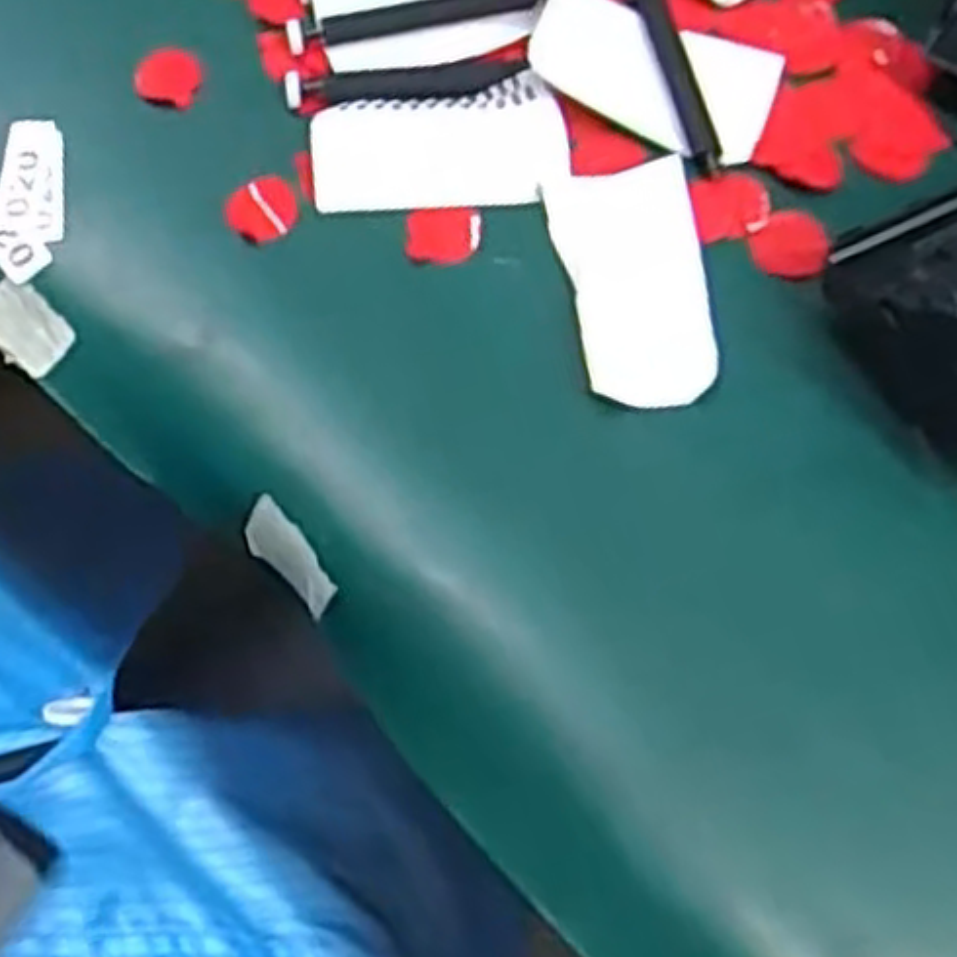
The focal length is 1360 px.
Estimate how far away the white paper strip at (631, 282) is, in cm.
28.6
